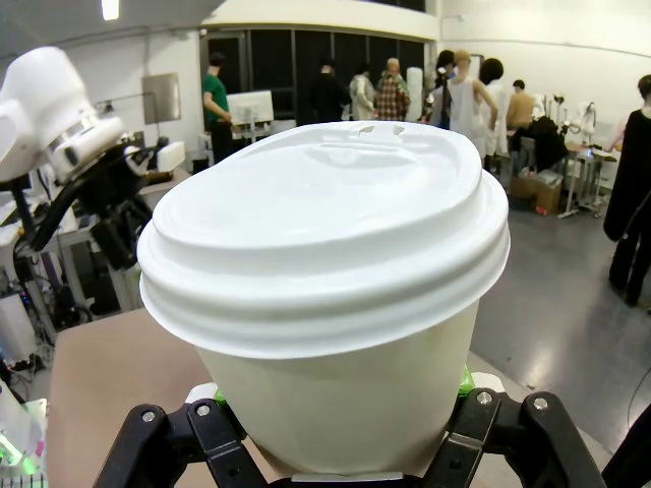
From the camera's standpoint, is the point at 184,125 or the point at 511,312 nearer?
the point at 511,312

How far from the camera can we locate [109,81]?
4.655 meters

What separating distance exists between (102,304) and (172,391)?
204.9cm

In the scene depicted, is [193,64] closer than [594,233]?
No

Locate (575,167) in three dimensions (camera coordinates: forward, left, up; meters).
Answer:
(3.712, -3.039, 1.041)

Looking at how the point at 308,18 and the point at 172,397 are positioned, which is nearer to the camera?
the point at 172,397

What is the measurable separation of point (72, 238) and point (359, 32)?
6240mm

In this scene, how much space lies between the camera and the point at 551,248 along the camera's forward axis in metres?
3.038

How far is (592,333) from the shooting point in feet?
6.244

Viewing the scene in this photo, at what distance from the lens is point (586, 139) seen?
376.1 cm

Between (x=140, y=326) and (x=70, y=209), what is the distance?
1434 mm

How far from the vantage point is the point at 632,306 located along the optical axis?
6.892 ft

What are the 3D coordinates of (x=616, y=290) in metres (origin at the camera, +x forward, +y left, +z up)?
(2.322, -2.352, -0.305)

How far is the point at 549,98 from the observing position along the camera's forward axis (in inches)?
165.48

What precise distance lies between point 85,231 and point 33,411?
1.339m

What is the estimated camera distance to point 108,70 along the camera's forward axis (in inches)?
180.24

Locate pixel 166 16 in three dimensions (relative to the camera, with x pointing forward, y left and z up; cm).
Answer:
(418.0, 228.4, 337.4)

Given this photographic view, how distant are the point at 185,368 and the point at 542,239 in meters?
3.560

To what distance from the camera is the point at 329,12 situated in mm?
5621

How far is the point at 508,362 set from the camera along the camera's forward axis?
5.903 ft

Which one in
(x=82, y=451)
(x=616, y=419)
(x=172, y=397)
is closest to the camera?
(x=82, y=451)

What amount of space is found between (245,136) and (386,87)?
6.449 ft

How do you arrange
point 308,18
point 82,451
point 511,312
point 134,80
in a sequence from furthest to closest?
point 308,18 > point 134,80 > point 511,312 > point 82,451
